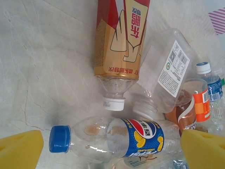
The camera is separated from the blue-capped Pepsi bottle at x=141, y=135 by 20 cm.
The brown tea bottle at x=118, y=46 lies roughly 11 cm from the fingertips.
Horizontally, the blue-capped Pepsi bottle at x=141, y=135 is offset from the gripper to the right.
